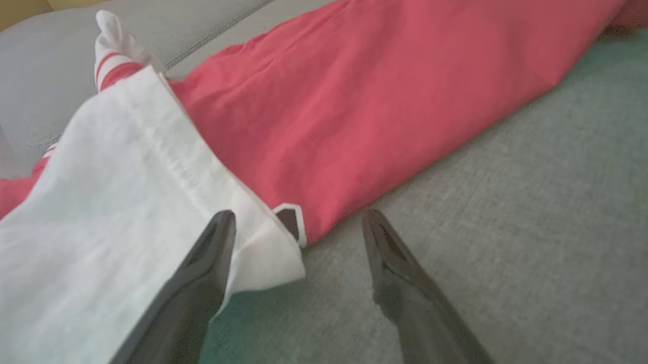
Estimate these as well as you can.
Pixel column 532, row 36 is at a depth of 16.7 centimeters.
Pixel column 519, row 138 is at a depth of 13.7 centimeters.
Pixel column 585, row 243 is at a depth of 10.6 centimeters.
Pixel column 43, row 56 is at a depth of 63.6 centimeters.
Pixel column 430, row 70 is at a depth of 16.5 centimeters.
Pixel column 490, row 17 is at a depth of 18.0 centimeters.
